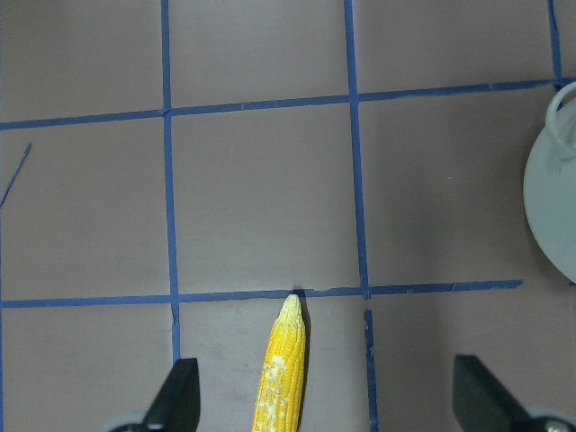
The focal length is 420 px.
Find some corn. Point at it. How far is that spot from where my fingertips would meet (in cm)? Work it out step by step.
Where the fingertips would meet: at (322, 366), depth: about 16.0 cm
Corn: at (276, 409), depth: about 46.7 cm
Ahead = object depth - fingertip depth = 46.7 - 16.0 = 30.7 cm
Right of the fingertips: about -2.9 cm
Down from the fingertips: about 15.9 cm
Straight-line distance = sqrt(ahead^2 + right^2 + down^2) = sqrt(30.7^2 + (-2.9)^2 + 15.9^2) = 34.7 cm
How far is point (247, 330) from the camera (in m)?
0.517
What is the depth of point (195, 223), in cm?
52.8
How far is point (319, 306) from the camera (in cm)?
51.1
